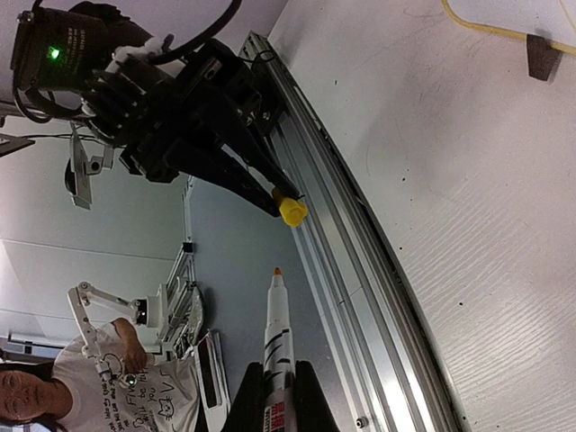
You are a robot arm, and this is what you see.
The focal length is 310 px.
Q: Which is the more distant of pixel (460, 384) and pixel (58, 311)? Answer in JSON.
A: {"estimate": "pixel (58, 311)"}
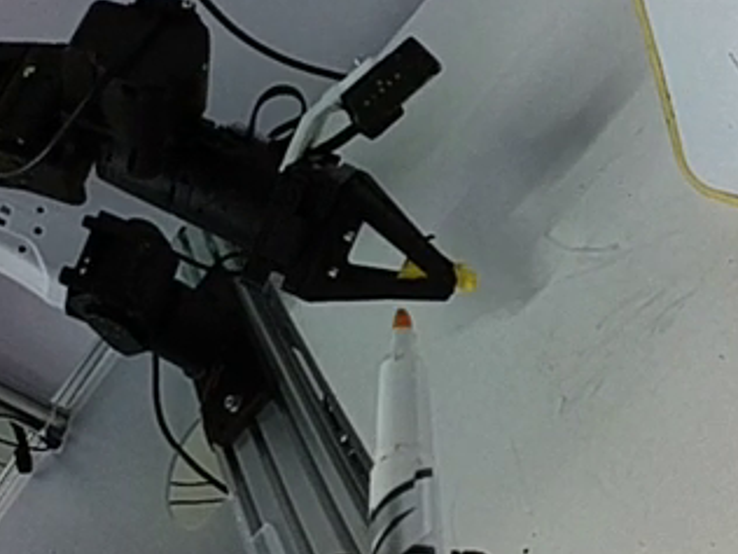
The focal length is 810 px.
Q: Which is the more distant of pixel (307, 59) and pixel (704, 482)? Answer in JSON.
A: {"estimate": "pixel (307, 59)"}
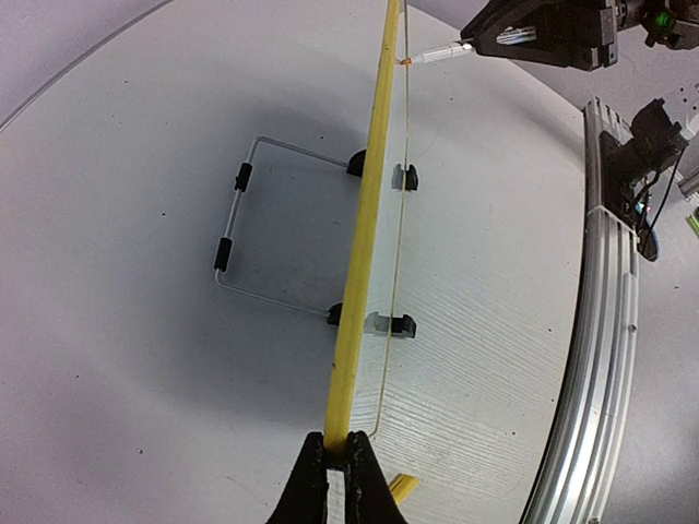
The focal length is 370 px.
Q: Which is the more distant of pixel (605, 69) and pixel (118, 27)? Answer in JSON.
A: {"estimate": "pixel (605, 69)"}
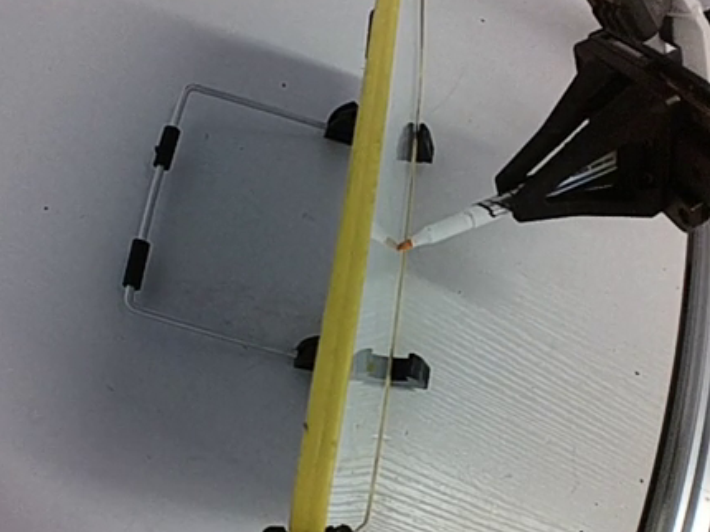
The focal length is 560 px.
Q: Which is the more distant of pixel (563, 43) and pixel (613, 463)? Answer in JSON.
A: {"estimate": "pixel (563, 43)"}
